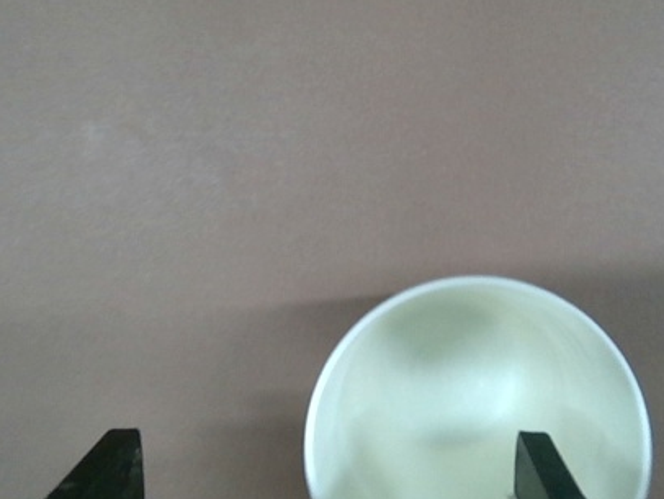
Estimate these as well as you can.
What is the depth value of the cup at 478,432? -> I'd estimate 20.6 cm.
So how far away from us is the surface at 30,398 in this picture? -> 23.5 cm or so.
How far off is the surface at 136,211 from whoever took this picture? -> I'd estimate 23.2 cm.
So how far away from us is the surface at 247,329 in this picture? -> About 22.9 cm from the camera.
